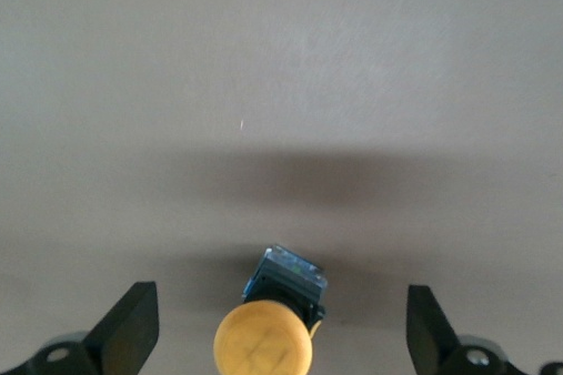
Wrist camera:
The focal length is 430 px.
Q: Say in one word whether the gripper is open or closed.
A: Open
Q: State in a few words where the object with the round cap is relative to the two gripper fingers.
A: Between the two fingers
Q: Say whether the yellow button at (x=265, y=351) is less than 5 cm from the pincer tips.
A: Yes.
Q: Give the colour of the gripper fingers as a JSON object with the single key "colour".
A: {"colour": "black"}
